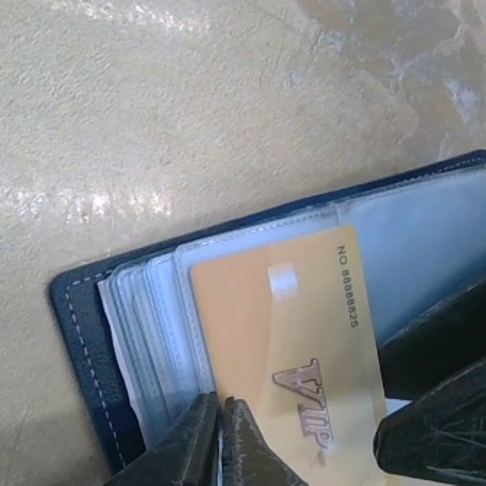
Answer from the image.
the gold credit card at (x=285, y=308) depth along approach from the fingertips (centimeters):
2.7
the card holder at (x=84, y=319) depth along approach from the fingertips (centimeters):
1.2
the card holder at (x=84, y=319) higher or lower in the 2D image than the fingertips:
higher
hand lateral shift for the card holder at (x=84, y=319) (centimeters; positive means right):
-3.2
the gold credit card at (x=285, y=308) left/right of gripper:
right
